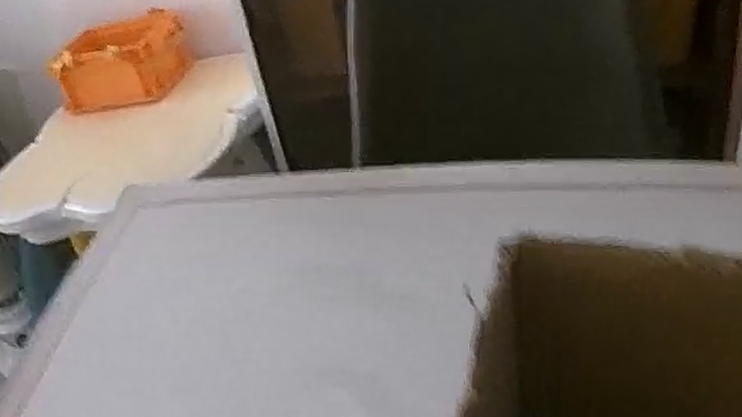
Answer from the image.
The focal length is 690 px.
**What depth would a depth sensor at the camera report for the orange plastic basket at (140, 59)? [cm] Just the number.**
130.3

